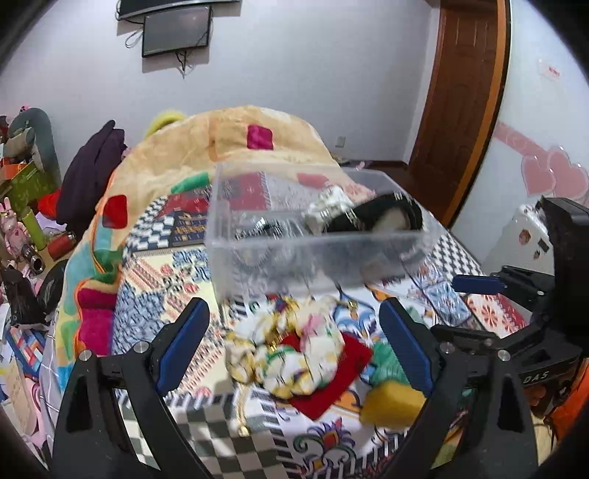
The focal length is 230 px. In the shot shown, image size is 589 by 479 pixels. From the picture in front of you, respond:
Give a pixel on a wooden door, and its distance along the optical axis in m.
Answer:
(464, 96), 1.204 m

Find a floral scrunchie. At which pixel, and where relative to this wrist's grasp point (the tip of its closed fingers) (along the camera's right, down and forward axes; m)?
(294, 353), offset (0.000, 0.042, 0.007)

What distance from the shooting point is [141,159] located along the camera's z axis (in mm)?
528

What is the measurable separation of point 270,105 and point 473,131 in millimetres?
1606

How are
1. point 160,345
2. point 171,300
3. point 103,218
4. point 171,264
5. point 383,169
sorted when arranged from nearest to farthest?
1. point 160,345
2. point 171,300
3. point 171,264
4. point 103,218
5. point 383,169

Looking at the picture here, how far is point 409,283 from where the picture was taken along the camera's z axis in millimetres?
253

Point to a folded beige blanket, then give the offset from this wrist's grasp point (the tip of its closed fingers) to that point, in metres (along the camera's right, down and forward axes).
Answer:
[235, 147], offset (-0.170, -0.296, 0.468)

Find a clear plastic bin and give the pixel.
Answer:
[316,251]

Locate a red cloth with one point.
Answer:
(331, 383)

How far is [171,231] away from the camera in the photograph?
10.82 inches

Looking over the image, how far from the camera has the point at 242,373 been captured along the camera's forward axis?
0.140 metres

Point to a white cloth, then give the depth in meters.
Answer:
(327, 207), 0.259 meters

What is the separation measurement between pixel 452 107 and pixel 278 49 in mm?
1509

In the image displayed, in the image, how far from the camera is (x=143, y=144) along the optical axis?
1.835ft

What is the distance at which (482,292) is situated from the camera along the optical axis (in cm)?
16.1

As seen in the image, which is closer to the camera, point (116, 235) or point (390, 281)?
point (390, 281)

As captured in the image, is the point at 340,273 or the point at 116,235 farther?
the point at 116,235

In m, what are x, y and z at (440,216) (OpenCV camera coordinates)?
(1.165, -0.174, 1.548)

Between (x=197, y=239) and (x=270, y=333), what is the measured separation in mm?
162

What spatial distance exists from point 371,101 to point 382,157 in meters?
0.616

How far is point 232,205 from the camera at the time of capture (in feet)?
1.026

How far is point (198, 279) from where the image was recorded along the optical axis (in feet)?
0.720

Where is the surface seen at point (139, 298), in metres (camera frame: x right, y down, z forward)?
(-0.158, 0.061, 0.184)
